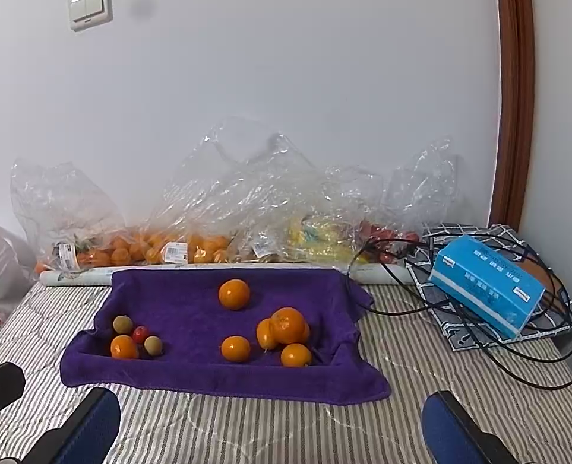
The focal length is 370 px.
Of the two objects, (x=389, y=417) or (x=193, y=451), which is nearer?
(x=193, y=451)

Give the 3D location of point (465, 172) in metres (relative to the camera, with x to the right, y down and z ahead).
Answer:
(0.364, -0.131, 0.680)

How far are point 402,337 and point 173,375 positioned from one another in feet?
0.953

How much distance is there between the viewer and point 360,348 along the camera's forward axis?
43.6cm

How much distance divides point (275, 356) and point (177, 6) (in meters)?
0.604

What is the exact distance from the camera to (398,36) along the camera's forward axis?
57.7cm

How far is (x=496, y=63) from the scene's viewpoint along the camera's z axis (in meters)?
0.587

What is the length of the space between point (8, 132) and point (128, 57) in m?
0.330

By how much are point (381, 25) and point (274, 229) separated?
42.2 cm

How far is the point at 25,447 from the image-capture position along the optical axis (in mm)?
282

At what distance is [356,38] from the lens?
0.582 meters

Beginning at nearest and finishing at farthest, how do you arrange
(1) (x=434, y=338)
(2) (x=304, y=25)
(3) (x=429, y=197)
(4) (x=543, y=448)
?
(4) (x=543, y=448)
(1) (x=434, y=338)
(2) (x=304, y=25)
(3) (x=429, y=197)

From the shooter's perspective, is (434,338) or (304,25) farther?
(304,25)

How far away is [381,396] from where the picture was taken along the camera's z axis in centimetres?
35.7

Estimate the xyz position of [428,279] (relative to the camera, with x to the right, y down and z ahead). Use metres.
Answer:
(0.209, 0.064, 0.504)

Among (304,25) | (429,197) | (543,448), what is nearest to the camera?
(543,448)

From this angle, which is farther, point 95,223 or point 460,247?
point 95,223

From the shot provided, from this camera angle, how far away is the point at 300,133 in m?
0.652

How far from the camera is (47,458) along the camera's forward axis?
6.1cm

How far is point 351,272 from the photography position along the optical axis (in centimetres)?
53.8

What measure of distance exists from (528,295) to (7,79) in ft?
3.327

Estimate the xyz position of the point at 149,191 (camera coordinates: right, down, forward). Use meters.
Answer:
(-0.268, -0.087, 0.689)

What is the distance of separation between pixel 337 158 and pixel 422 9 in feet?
1.118
